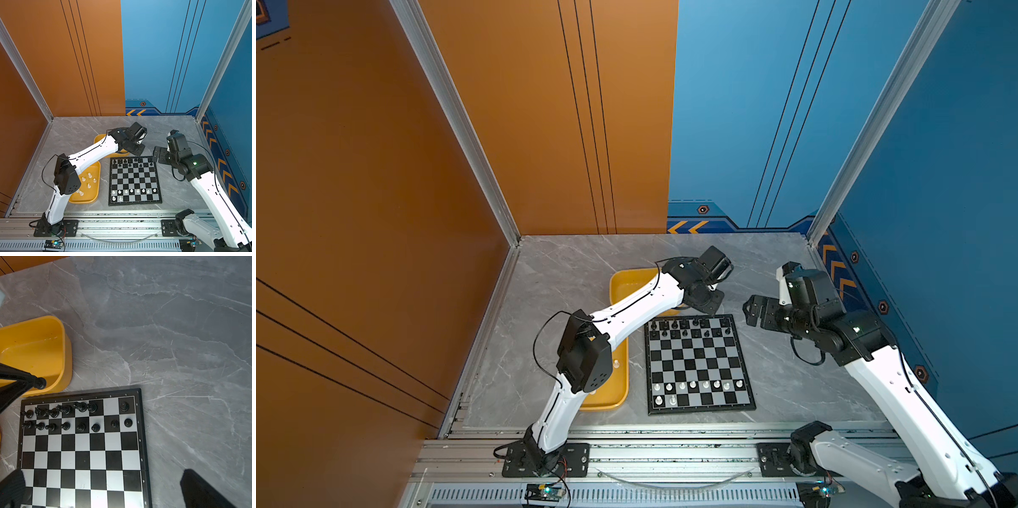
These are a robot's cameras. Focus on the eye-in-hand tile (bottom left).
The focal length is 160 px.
Question: Test item: indicate whether the bare far-row square near 110,406 is located left or right of the gripper. Answer in a sentence.
Answer: To bring the tool in line with the bare far-row square near 110,406, nudge it right.

Question: gripper pushed 29 cm where it points... still short of the bare far-row square near 110,406?
Answer: No

